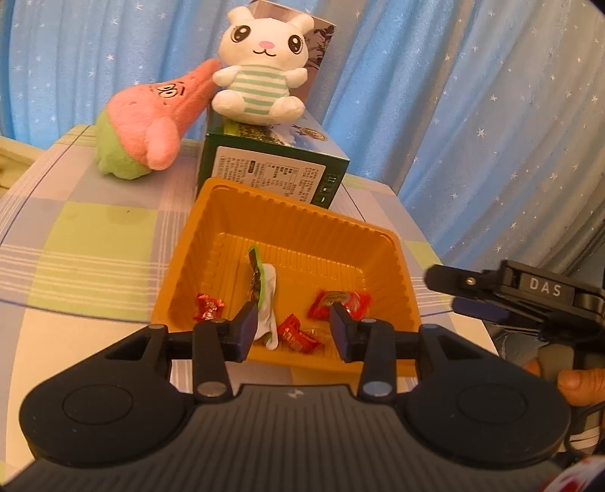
Which of the point at x=240, y=106 and the orange tray near x=178, y=265 is the camera farther from?

the point at x=240, y=106

In the actual world, the pink plush near x=151, y=125 is how far from the point at x=340, y=7?

43.4 centimeters

Estimate depth: the pink plush near x=151, y=125.

33.9 centimeters

Which is further into the scene, the white rabbit plush near x=263, y=76 or the point at x=429, y=133?

the point at x=429, y=133

Out of the point at x=351, y=127 and the green box near x=270, y=172, which one is the farther away?

the point at x=351, y=127

